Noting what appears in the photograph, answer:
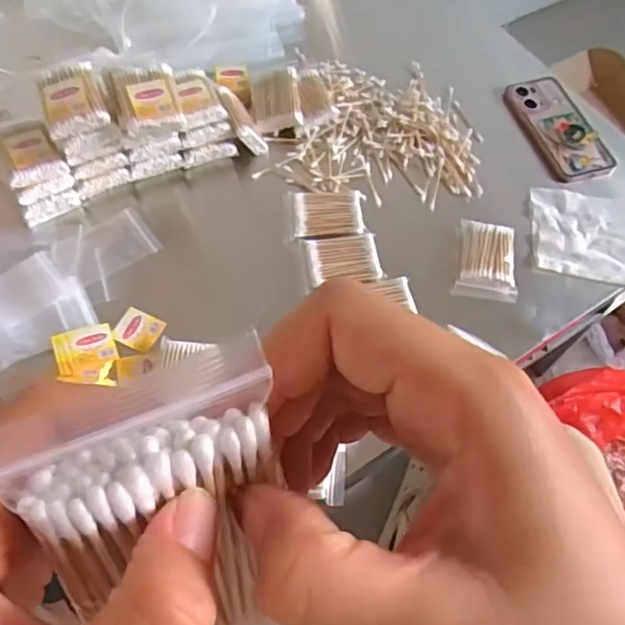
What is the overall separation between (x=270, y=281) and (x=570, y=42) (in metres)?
1.194

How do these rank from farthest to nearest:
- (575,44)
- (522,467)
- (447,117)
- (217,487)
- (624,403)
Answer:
(575,44) → (624,403) → (447,117) → (217,487) → (522,467)

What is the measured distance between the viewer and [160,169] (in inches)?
27.39

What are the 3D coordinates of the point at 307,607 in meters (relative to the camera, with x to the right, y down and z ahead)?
(-0.001, 0.059, 0.127)

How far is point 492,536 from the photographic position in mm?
135

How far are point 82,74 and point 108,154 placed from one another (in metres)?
0.083

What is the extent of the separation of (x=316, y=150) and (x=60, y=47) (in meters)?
0.354

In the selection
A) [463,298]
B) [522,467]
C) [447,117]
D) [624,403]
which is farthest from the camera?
[624,403]

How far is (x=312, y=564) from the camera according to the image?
5.12 inches

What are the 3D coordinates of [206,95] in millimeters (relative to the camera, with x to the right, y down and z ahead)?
(-115, -236, 695)

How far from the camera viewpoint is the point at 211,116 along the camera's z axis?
0.688m

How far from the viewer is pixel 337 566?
0.131 m

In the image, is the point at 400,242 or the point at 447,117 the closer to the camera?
the point at 400,242

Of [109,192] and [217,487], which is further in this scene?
[109,192]

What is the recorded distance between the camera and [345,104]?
0.771 metres

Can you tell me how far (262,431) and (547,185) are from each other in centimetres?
69.1

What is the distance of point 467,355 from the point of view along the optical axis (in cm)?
14.4

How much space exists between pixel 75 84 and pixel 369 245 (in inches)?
12.96

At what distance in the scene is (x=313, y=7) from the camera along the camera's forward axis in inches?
36.83

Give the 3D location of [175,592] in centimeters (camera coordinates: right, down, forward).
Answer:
(-2.7, 5.5, 12.6)

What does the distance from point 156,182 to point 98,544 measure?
2.055 ft

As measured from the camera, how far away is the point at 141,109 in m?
0.615

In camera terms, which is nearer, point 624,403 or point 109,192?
point 109,192
